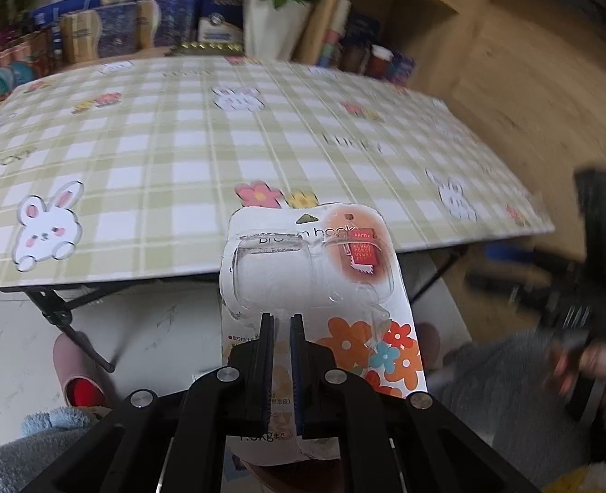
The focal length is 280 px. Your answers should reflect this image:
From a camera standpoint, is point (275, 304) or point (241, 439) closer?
point (241, 439)

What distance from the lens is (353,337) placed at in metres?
0.139

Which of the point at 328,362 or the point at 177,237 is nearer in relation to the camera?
the point at 328,362

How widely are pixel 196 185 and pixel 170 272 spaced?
0.306ft

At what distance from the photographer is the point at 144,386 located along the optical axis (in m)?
0.502

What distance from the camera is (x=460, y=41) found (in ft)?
2.031

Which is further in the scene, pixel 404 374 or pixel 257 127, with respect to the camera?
pixel 257 127

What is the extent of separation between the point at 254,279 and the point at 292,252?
0.027 metres

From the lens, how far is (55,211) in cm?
17.3

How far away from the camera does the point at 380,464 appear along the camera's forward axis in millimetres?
42

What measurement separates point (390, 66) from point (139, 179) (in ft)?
3.093

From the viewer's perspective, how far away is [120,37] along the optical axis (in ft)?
1.590

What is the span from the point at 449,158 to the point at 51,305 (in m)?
0.689

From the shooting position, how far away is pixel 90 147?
0.759ft

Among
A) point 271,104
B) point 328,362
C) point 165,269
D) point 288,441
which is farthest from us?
point 271,104

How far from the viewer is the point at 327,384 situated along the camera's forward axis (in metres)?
0.071

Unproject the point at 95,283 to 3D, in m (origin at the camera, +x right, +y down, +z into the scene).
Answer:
(-0.144, 0.026, 0.155)

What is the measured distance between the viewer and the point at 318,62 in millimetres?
659

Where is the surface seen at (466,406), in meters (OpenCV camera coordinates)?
(0.276, 0.259, 0.347)

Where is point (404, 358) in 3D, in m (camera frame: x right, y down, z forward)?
(0.058, 0.062, 0.141)

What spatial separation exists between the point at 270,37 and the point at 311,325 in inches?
27.70

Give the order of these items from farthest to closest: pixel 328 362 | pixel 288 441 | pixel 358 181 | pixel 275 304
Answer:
pixel 358 181, pixel 275 304, pixel 288 441, pixel 328 362

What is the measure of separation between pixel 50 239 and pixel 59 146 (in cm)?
15.5
